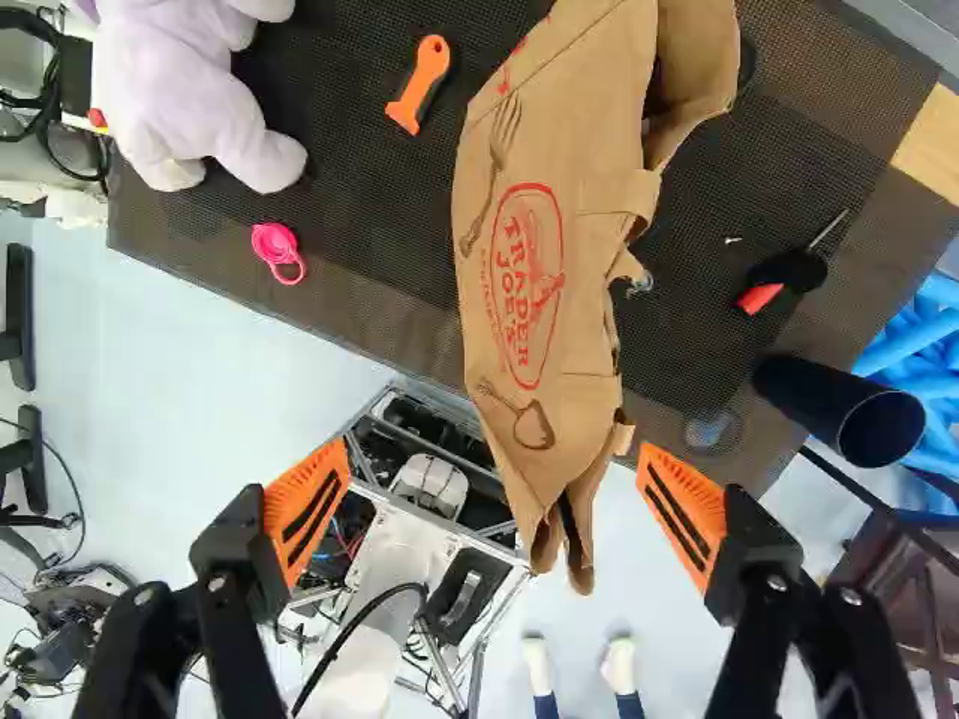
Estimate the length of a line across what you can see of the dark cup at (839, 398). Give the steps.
True size: about 8.2 cm
Edges: (824, 442), (848, 373)
Apparent size = sqrt((848 - 824)^2 + (442 - 373)^2) = 73 px
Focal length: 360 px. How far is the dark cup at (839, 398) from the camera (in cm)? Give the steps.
Depth = focal length * true size / apparent size = 360 * 8.2 / 73 = 40.4 cm
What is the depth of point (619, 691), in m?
1.50
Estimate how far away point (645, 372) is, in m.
0.53
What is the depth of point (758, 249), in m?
0.46
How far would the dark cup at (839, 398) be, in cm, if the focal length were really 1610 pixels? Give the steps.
Depth = focal length * true size / apparent size = 1610 * 8.2 / 73 = 180.8 cm
